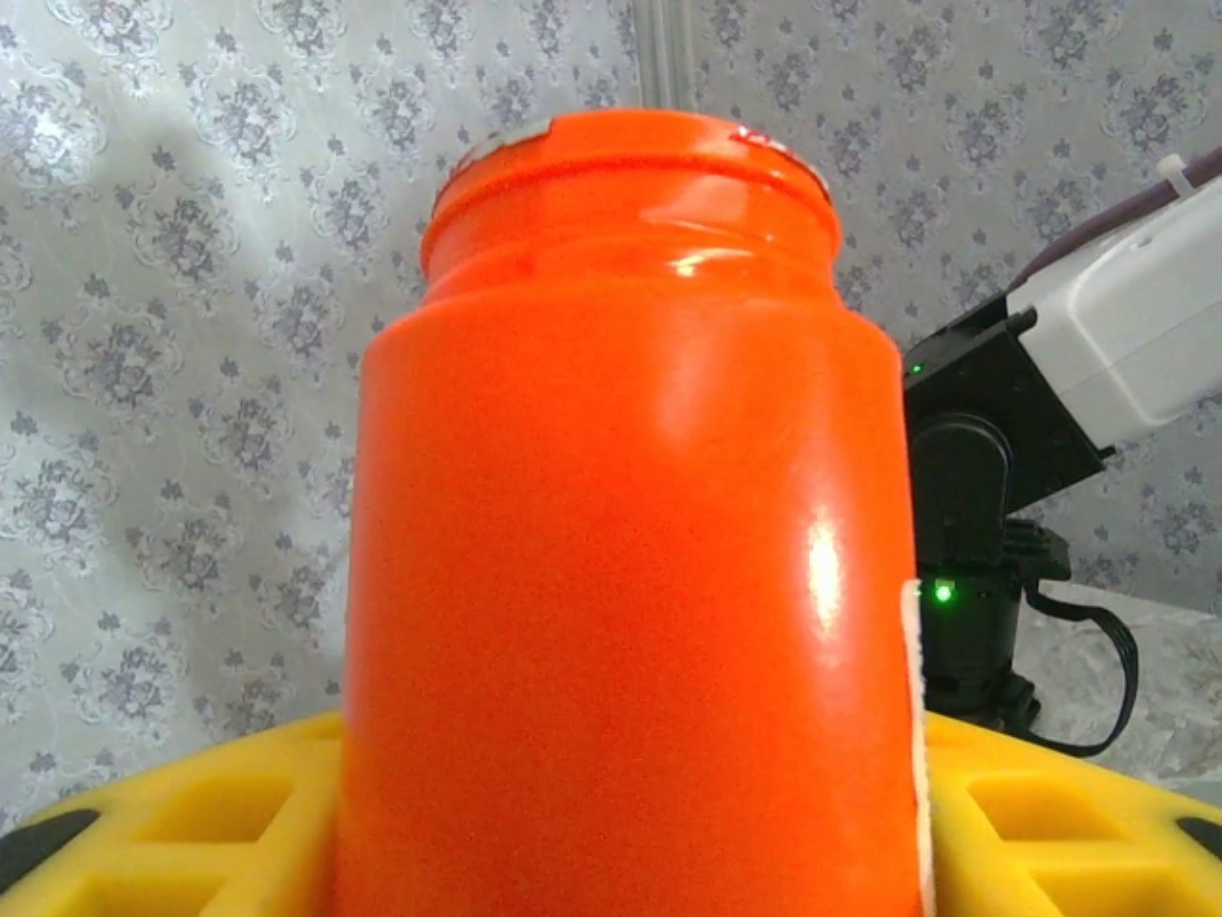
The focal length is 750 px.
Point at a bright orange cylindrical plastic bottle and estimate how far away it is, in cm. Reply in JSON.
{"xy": [621, 535], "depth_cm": 5.2}
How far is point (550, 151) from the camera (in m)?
0.060
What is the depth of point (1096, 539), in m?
0.666
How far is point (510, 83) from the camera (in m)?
0.639
